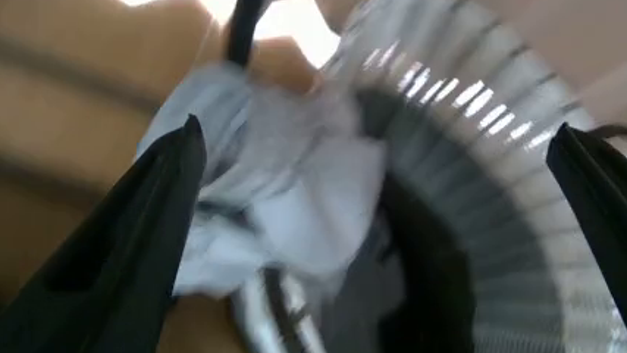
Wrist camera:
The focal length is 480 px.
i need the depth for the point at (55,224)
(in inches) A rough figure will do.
approximately 25 in
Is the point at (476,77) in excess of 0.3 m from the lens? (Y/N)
Y
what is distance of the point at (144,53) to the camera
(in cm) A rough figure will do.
approximately 70 cm
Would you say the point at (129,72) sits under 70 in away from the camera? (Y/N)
Y
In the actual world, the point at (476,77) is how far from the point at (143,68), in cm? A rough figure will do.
approximately 47 cm
